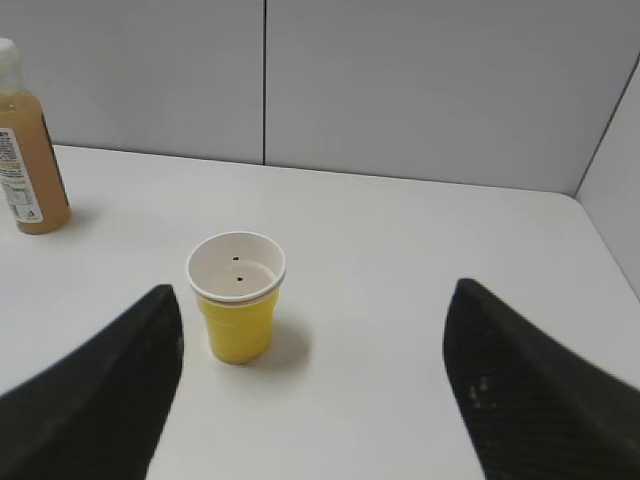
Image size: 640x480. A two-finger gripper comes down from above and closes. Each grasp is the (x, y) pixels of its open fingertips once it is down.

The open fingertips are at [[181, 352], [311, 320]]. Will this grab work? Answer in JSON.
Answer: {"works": false, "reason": "slips"}

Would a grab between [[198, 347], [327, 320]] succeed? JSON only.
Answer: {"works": false, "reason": "slips"}

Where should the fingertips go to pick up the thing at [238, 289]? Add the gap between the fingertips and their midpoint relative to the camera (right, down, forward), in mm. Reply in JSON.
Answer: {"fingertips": [[176, 303], [298, 291]], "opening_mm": 90, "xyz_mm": [-63, 57, 370]}

